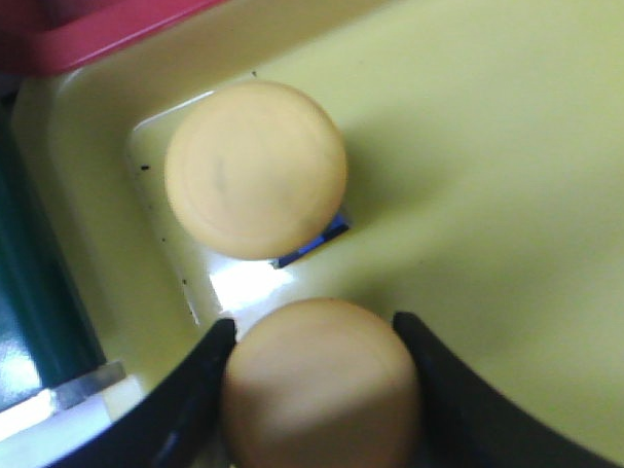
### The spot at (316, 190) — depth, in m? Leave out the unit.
0.102

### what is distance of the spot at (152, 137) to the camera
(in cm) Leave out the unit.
18.0

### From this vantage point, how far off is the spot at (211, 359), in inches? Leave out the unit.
3.7

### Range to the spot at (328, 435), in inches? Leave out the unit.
3.5

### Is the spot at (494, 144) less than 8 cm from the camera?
No.

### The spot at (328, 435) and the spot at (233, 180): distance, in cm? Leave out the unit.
5.1

